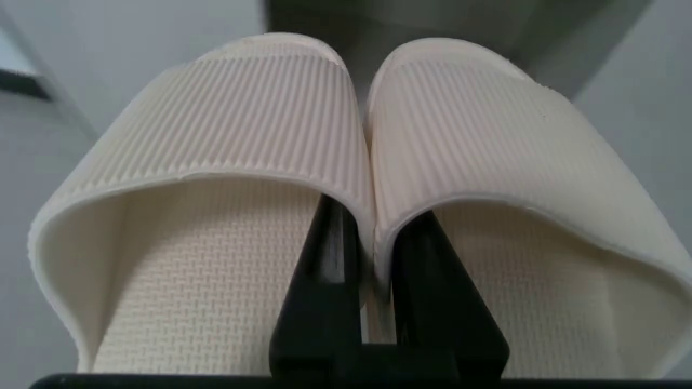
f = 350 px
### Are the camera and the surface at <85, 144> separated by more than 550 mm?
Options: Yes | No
No

